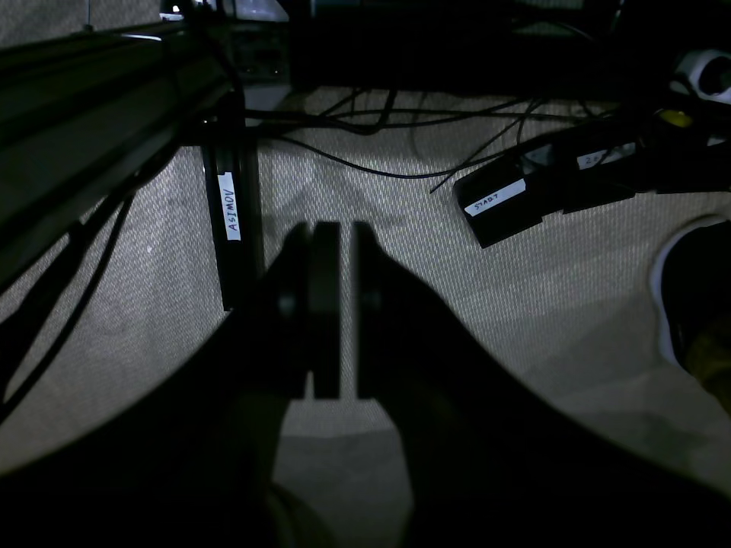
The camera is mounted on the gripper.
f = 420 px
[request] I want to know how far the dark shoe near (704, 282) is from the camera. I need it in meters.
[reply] 0.625m.
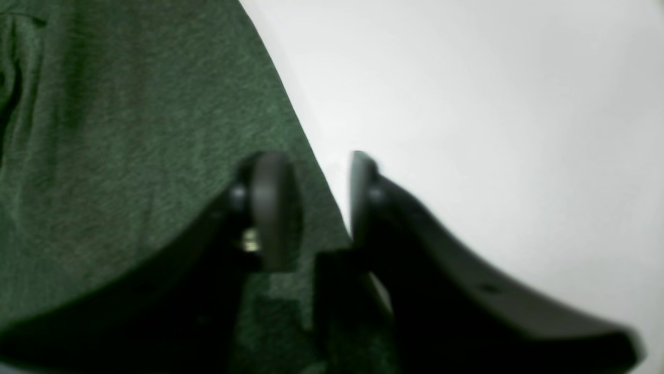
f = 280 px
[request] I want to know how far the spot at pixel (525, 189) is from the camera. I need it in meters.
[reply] 0.117m.
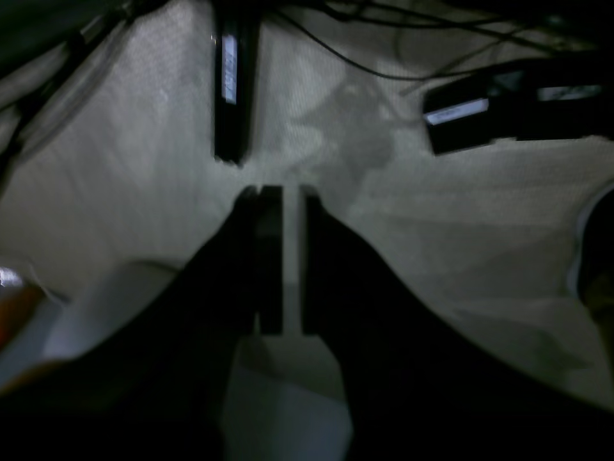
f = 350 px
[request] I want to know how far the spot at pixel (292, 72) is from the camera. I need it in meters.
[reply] 0.544m.
